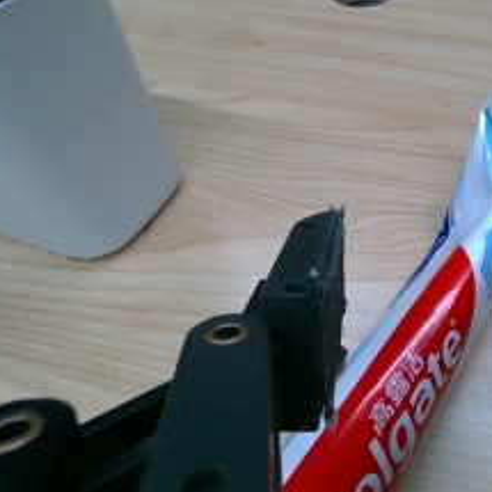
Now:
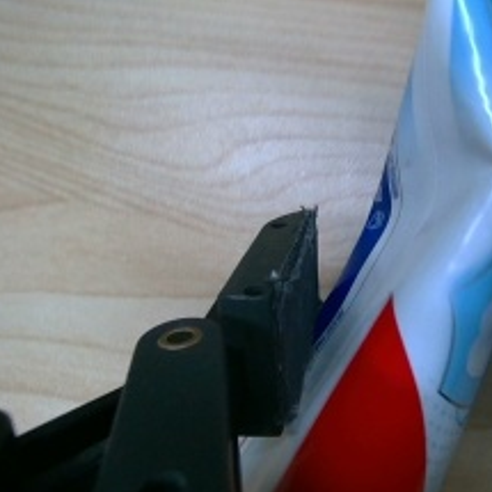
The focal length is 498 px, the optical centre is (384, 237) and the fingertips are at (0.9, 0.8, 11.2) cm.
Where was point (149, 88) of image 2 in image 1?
[316, 188]
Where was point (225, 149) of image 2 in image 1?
[356, 217]
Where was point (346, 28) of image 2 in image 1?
[420, 167]
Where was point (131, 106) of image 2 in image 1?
[307, 196]
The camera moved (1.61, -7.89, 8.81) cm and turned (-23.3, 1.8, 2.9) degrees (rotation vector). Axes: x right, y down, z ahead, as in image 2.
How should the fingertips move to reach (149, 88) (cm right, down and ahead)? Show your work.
In image 1: (316, 188)
Lens distortion: small
With the camera's turn undone = (316, 188) rotated by (23.3, -1.8, -2.9) degrees = (281, -34)
Shift in x = 281 − 149 = 132 px
Pixels from centre = 281 − 384 = -103 px
Depth = (focal length × move right − pixels from centre × move ahead) ÷ shift = (498 × 1.61 − (-103) × 8.81) ÷ 132 = (801.78 − (-907.43)) ÷ 132 = 1709.21 ÷ 132 = 12.9 cm
Right of the camera = (x − centre x) × depth ÷ focal length = (149 − 384) × 12.9 ÷ 498 = -6.1 cm
Down from the camera = (y − centre y) × depth ÷ focal length = (88 − 237) × 12.9 ÷ 498 = -3.9 cm
Offset = (right, down, depth) − fingertips = (-6.1, -3.9, 12.9) − (0.9, 0.8, 11.2) = (-7.0, -4.7, 1.7) cm
If I closed now, would that point be between the fingertips? no
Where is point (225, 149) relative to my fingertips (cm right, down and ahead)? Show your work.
In image 1: (356, 217)
Lens distortion: small
With the camera's turn undone = (356, 217) rotated by (23.3, -1.8, -2.9) degrees = (330, 0)
Shift in y = 0 − 149 = -149 px
Pixels from centre = 0 − 237 = -237 px
Depth = (focal length × move down − pixels from centre × move ahead) ÷ shift = (498 × (-7.89) − (-237) × 8.81) ÷ (-149) = (-3929.22 − (-2087.97)) ÷ (-149) = -1841.25 ÷ (-149) = 12.4 cm
Right of the camera = (x − centre x) × depth ÷ focal length = (225 − 384) × 12.4 ÷ 498 = -4.0 cm
Down from the camera = (y − centre y) × depth ÷ focal length = (149 − 237) × 12.4 ÷ 498 = -2.2 cm
Offset = (right, down, depth) − fingertips = (-4.0, -2.2, 12.4) − (0.9, 0.8, 11.2) = (-4.9, -3.0, 1.2) cm
If I closed now, would that point be between the fingertips? no
